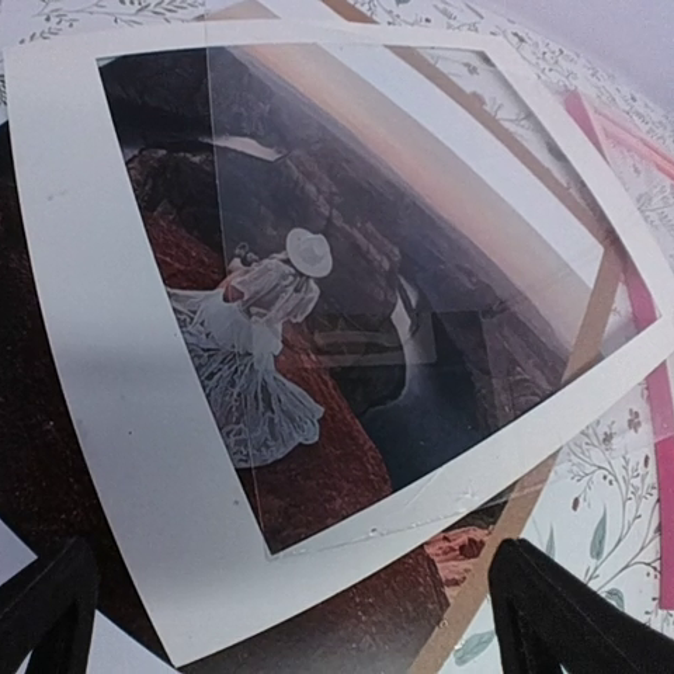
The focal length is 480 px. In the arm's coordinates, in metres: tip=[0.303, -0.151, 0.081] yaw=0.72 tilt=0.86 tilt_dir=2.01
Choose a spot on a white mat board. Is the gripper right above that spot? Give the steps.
White mat board: at (128, 393)
Where the gripper would land: (229, 545)
Error right in the picture: about -0.039 m
Error up in the picture: about 0.054 m
Picture right, in the arm's axes = (cos(yaw), sin(yaw)) = (cos(0.72), sin(0.72)) = (0.752, 0.659)
Picture up, in the arm's axes = (-sin(yaw), cos(yaw)) = (-0.659, 0.752)
Move = error right * picture right + error up * picture up = -0.039 * (0.752, 0.659) + 0.054 * (-0.659, 0.752) = (-0.065, 0.015) m
New position = tip + move = (0.303, -0.151) + (-0.065, 0.015) = (0.238, -0.136) m
Distance to move = sqrt((-0.065)^2 + 0.015^2) = 0.067 m
Lined up (within 0.02 m)? 0.067 >= 0.02, so no
